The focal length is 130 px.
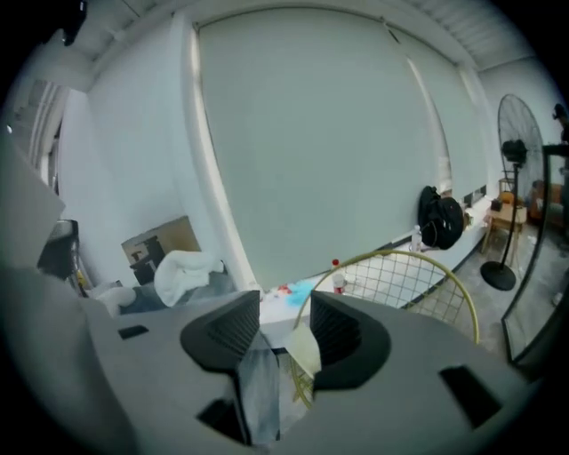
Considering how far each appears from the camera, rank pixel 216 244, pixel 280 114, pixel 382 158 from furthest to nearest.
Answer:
pixel 382 158 > pixel 280 114 > pixel 216 244

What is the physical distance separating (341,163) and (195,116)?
0.761 meters

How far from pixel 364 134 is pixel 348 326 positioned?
912 millimetres

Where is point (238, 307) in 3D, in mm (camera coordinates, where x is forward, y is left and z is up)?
(80, 30, -56)

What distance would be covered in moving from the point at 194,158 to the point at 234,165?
19.8 cm

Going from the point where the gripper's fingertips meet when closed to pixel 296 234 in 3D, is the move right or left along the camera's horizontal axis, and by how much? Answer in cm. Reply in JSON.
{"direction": "right", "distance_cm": 7.3}

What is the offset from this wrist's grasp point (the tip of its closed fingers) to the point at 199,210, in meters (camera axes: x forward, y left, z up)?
(0.351, 0.312, 0.108)

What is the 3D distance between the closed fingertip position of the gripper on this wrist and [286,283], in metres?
0.713

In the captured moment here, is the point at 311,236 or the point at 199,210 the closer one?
the point at 199,210

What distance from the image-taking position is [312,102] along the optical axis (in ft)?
1.825

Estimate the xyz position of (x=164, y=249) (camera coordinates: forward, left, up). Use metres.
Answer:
(0.478, 0.533, -0.111)

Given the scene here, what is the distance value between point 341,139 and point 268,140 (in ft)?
1.295

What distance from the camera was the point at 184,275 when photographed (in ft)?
1.023

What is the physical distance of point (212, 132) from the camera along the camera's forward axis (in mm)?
540

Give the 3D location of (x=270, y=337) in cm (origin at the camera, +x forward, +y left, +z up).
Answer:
(60.6, 7.2, -62.0)

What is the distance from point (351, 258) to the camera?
0.776m

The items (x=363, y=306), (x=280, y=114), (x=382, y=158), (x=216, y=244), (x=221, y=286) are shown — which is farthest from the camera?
(x=382, y=158)

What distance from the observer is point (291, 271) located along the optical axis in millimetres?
740

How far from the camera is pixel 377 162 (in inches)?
26.21

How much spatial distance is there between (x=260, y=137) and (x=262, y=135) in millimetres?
16

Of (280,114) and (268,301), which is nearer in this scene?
(280,114)

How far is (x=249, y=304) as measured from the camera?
0.093m

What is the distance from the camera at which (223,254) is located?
0.506 metres

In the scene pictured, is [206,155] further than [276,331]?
No

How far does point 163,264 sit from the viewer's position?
278 mm

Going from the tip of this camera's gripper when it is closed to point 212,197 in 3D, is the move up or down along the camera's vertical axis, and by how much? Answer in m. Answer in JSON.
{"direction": "up", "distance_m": 0.166}

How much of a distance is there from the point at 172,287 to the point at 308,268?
2.156 ft
